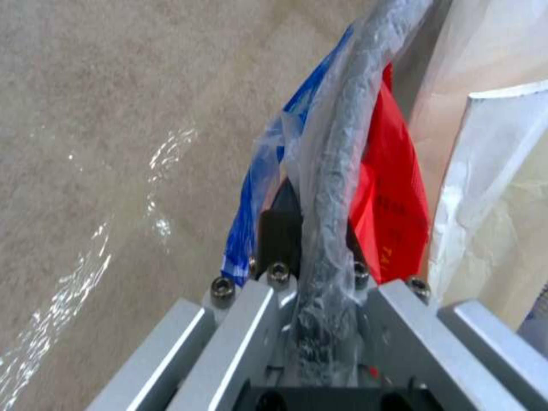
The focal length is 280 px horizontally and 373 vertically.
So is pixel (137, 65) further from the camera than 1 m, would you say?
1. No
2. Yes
1. No
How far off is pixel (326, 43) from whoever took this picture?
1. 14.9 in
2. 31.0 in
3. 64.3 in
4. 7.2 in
2. 31.0 in
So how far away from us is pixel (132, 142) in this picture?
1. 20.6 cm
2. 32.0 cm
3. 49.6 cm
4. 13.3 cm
3. 49.6 cm
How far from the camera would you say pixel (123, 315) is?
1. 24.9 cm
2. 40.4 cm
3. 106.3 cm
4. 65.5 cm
2. 40.4 cm
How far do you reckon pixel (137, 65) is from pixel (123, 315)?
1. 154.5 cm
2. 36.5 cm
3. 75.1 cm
2. 36.5 cm
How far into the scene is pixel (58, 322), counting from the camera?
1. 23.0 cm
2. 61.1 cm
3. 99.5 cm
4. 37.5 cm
4. 37.5 cm
